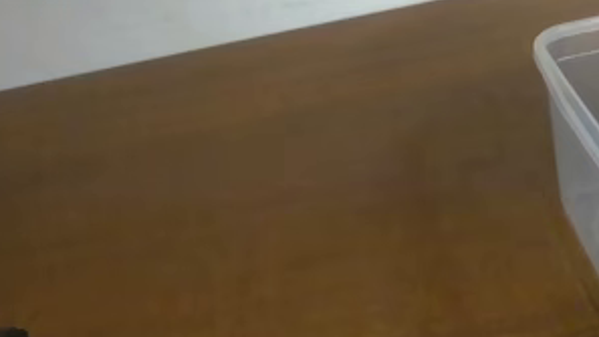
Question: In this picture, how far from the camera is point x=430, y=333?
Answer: Roughly 30.1 cm.

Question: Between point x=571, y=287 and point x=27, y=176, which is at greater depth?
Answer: Point x=27, y=176.

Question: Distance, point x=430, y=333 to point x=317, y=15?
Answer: Roughly 37.6 cm.

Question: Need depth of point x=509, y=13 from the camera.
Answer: Roughly 53.8 cm.

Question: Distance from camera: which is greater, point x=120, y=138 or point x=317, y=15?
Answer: Point x=317, y=15.

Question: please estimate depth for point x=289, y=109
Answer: Roughly 49.4 cm.

